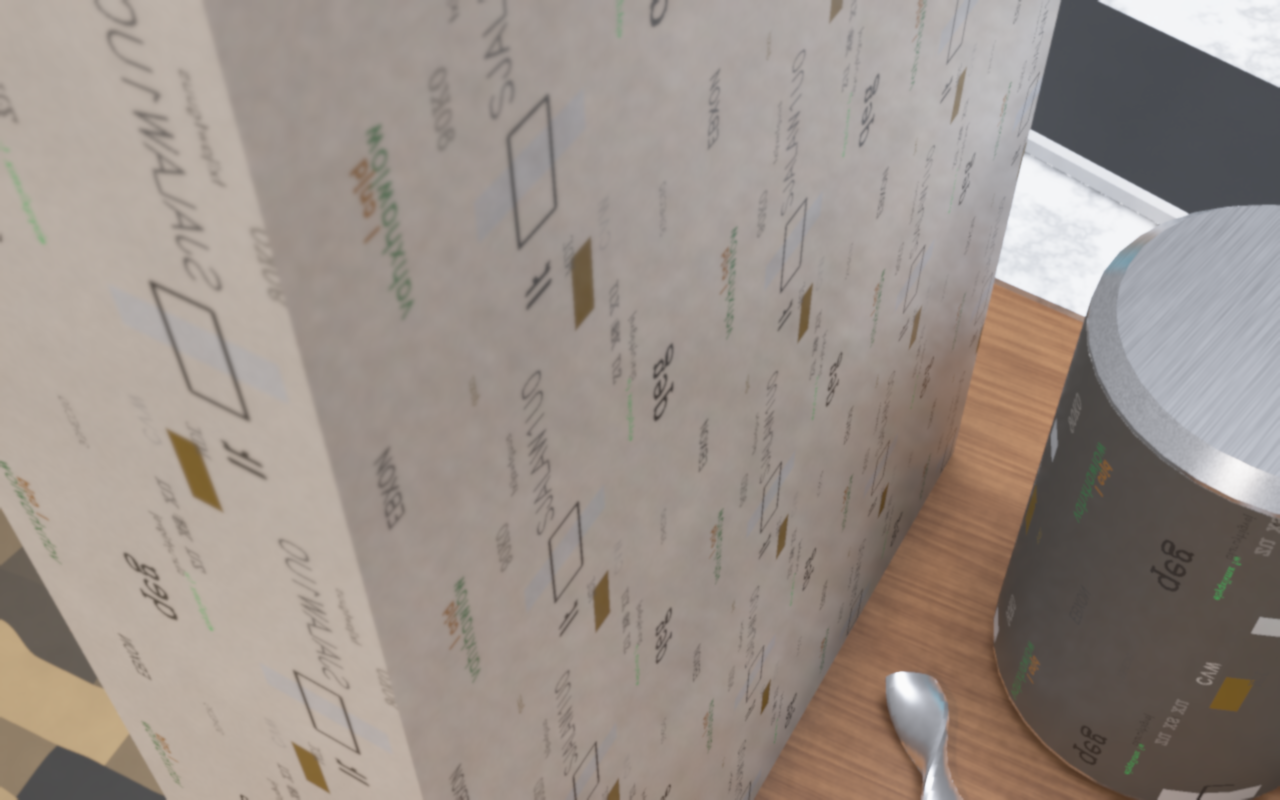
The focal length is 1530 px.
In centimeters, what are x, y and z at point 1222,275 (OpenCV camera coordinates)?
(10.4, -2.2, 27.1)

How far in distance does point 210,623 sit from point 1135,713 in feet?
0.679

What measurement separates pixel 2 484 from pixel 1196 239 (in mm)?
209

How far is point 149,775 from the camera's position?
107.8 cm

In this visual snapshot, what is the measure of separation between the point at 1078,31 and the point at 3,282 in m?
0.418

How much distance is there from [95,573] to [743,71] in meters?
0.085

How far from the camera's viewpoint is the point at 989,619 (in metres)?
0.354

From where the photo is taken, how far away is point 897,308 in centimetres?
26.1

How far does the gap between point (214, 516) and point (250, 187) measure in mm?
48

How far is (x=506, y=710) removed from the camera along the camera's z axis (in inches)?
6.54

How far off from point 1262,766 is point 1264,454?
0.304 feet

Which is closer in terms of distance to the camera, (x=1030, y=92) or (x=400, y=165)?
(x=400, y=165)

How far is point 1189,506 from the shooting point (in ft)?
0.829

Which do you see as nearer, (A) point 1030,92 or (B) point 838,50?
(B) point 838,50

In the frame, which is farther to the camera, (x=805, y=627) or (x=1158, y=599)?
(x=805, y=627)

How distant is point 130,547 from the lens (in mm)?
148

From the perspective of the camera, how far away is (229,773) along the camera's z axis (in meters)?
0.187

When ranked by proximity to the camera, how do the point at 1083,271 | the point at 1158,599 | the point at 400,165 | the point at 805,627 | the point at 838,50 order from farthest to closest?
the point at 1083,271
the point at 805,627
the point at 1158,599
the point at 838,50
the point at 400,165

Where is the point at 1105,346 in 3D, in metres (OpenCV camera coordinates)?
(0.080, -0.009, 0.264)

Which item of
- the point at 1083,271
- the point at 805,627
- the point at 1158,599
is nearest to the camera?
the point at 1158,599

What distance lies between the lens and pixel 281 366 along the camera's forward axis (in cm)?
10.5

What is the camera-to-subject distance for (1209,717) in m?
0.291

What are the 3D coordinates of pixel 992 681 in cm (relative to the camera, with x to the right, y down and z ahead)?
(7.9, 6.3, 34.4)
